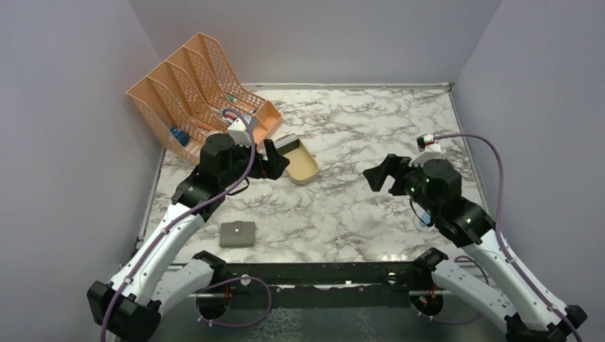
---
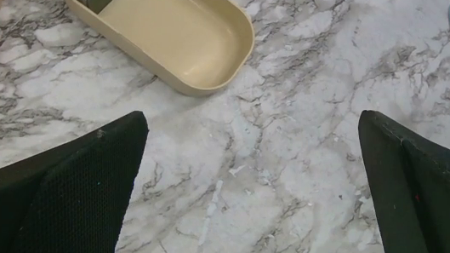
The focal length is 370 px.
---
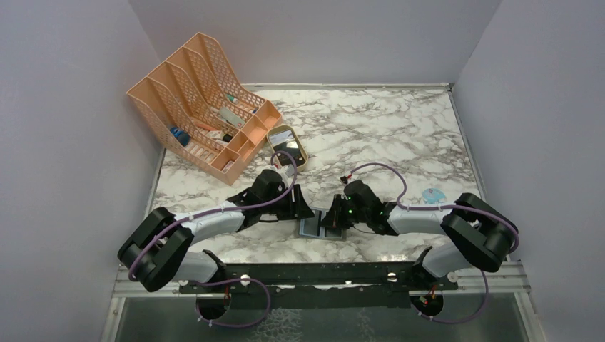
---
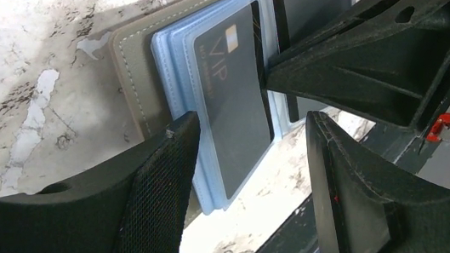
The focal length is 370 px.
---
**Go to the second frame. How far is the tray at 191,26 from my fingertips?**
The tray at 191,26 is 10.6 in away.

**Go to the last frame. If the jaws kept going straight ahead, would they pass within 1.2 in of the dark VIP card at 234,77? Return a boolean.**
True

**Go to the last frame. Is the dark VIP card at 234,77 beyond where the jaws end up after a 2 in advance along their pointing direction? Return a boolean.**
False

